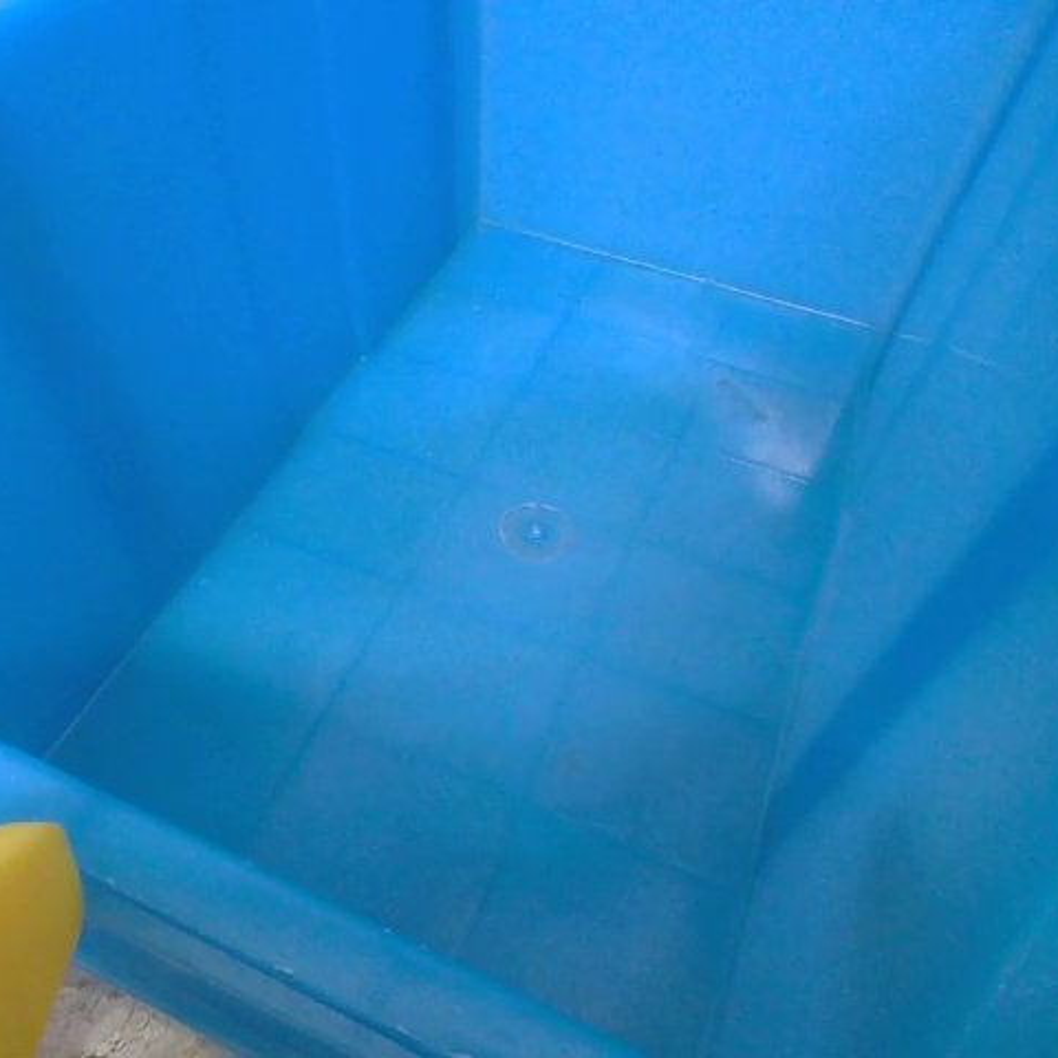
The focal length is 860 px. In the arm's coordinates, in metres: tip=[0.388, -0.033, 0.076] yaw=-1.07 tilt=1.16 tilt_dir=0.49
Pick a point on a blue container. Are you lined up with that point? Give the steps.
Blue container: at (534, 494)
Spot straight below the gripper: (490, 993)
Gap right in the picture ≈ 0.011 m
Gap up in the picture ≈ 0.106 m
Picture right, in the arm's axes = (cos(yaw), sin(yaw)) = (cos(-1.07), sin(-1.07)) = (0.480, -0.877)
Picture up, in the arm's axes = (-sin(yaw), cos(yaw)) = (0.877, 0.480)
Move = gap right × picture right + gap up × picture up = 0.011 × (0.480, -0.877) + 0.106 × (0.877, 0.480) = (0.098, 0.041) m
New position = tip + move = (0.388, -0.033) + (0.098, 0.041) = (0.486, 0.008) m
Length of the move = √(0.098² + 0.041²) = 0.106 m
Lined up (within 0.02 m)? 0.106 ≥ 0.02, so no
